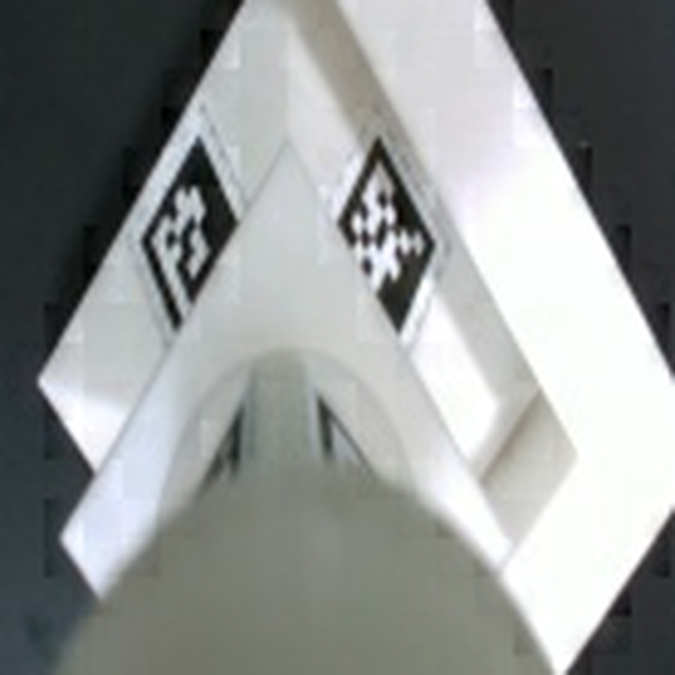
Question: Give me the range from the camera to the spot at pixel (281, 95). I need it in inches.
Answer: roughly 6.6 inches

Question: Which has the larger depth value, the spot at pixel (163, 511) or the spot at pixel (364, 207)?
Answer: the spot at pixel (364, 207)

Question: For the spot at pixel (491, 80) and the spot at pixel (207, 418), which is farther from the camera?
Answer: the spot at pixel (491, 80)

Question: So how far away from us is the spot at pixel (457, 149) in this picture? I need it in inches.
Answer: roughly 6.3 inches

